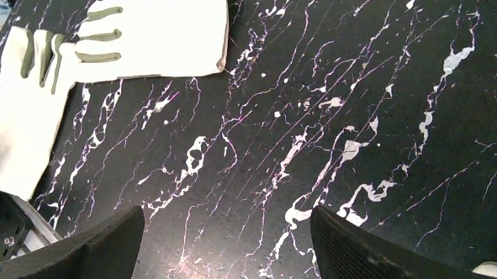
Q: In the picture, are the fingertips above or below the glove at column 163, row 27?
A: Below.
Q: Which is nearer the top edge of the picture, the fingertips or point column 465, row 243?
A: The fingertips.
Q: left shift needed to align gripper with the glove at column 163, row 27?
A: Yes.
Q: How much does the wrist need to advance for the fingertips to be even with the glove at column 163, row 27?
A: Approx. 31.7 cm.
